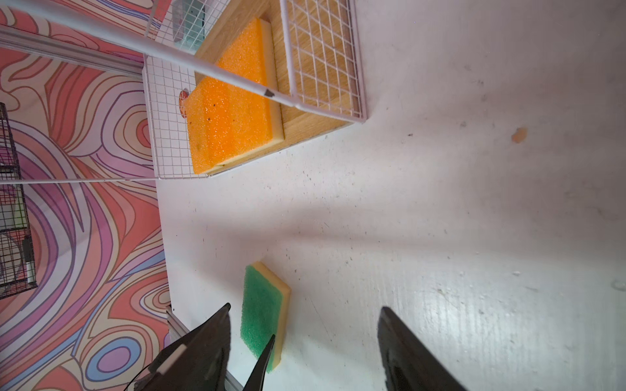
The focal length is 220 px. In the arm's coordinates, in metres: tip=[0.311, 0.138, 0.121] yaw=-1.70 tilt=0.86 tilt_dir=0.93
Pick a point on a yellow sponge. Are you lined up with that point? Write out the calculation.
Yellow sponge: at (233, 118)
Where the gripper would land if it went straight down: (396, 254)
Offset right in the image ≈ -0.177 m
Offset up in the image ≈ 0.120 m
Image right, in the arm's axes = (cos(yaw), sin(yaw)) = (cos(-1.70), sin(-1.70)) = (-0.129, -0.992)
Image up, in the arm's axes = (-sin(yaw), cos(yaw)) = (0.992, -0.129)
Move = offset right × image right + offset up × image up = -0.177 × (-0.129, -0.992) + 0.120 × (0.992, -0.129) = (0.142, 0.160) m
Target = tip + move = (0.311, 0.138) + (0.142, 0.160) = (0.453, 0.298) m
Distance to move = √(0.142² + 0.160²) = 0.214 m
Lined up (within 0.02 m)? 0.214 ≥ 0.02, so no
